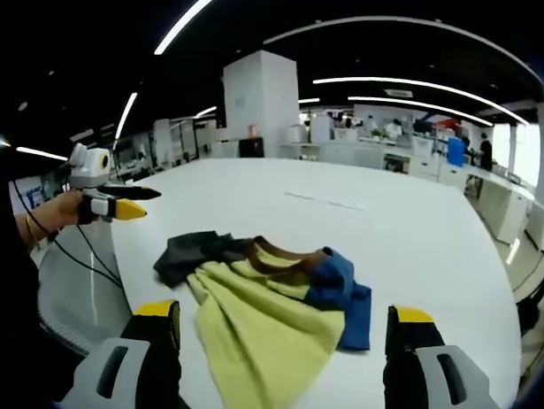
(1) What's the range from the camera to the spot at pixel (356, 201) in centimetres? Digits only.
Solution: 53.6
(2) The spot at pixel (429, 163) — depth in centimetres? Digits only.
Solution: 152.6
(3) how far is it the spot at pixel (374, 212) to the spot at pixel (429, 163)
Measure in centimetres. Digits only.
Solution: 190.1
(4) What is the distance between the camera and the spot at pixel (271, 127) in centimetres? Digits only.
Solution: 305.2
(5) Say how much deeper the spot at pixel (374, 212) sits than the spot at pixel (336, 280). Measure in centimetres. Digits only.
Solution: 23.6
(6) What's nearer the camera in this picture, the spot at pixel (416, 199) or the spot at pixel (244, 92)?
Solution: spot at pixel (416, 199)
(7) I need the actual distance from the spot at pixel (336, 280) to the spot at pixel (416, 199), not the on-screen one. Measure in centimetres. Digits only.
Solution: 53.1
